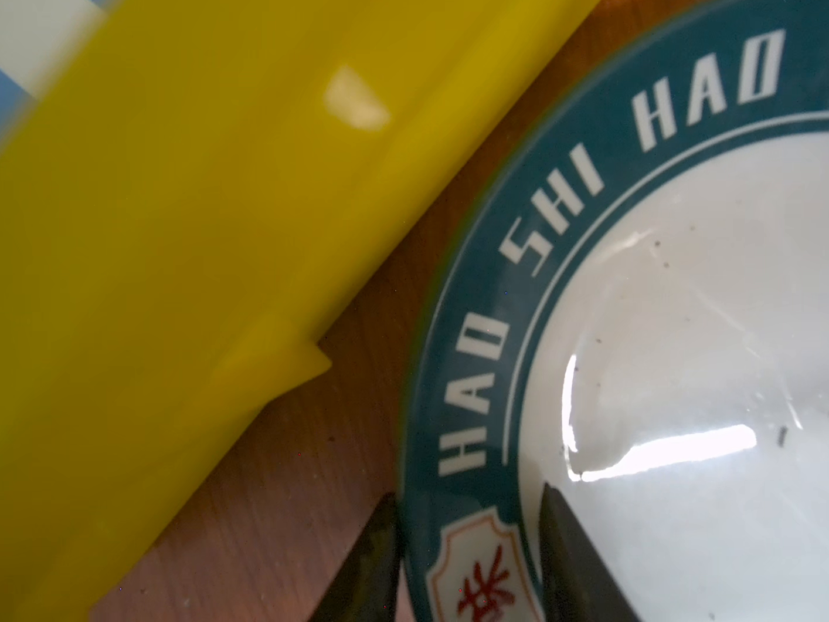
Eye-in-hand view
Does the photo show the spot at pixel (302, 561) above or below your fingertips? below
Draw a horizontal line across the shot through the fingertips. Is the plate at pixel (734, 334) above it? yes
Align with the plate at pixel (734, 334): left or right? right
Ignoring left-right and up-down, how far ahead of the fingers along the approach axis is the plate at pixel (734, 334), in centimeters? 2.1 centimeters
